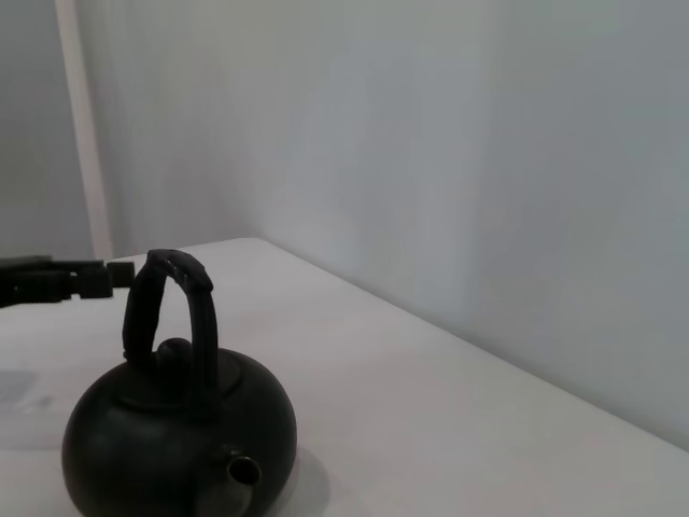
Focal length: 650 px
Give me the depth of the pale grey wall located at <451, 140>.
55.9 centimetres
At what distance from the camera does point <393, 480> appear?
40.9 centimetres
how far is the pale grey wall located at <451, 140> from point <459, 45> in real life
7.6 centimetres
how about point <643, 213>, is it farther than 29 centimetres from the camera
yes
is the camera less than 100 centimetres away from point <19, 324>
yes
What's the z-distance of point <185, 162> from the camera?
103.9 centimetres
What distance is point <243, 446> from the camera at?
33.8 centimetres
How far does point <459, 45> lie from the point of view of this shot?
53.1 centimetres
